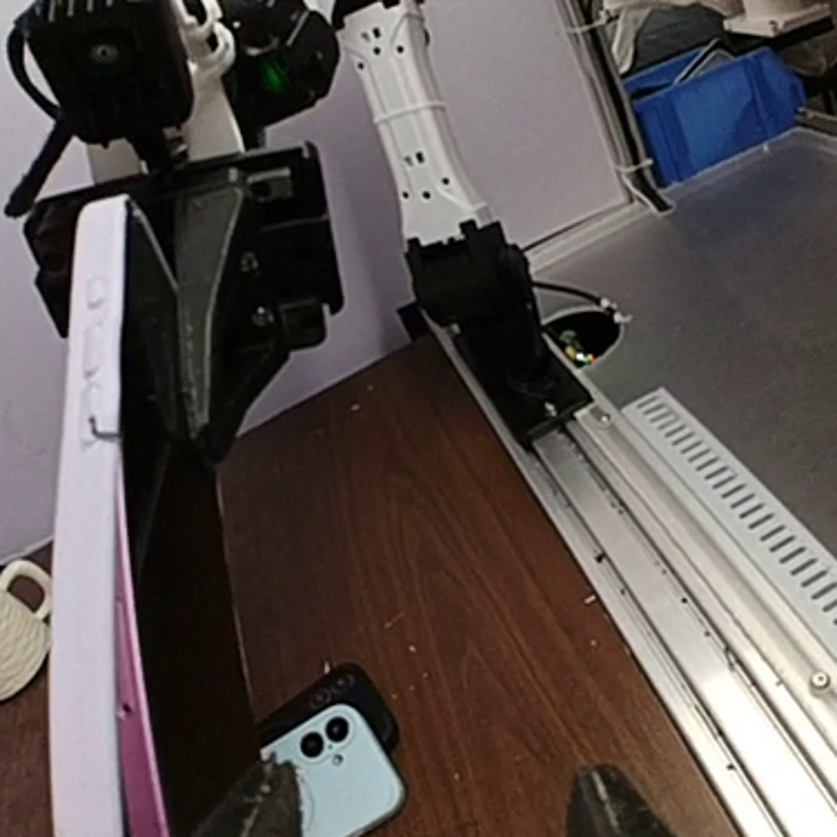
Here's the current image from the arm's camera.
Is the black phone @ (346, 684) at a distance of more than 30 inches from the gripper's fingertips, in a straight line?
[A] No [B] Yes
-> A
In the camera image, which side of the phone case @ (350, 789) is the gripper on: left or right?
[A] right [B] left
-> A
